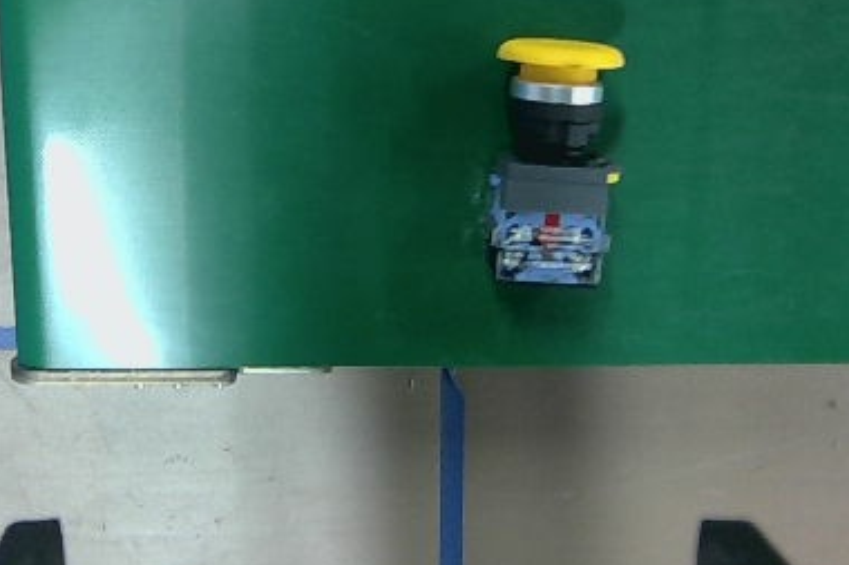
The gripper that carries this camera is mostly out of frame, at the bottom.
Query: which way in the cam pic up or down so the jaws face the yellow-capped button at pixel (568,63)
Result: up
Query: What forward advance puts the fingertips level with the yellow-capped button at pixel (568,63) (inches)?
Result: 7.5
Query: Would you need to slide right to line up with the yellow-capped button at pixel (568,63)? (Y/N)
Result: Y
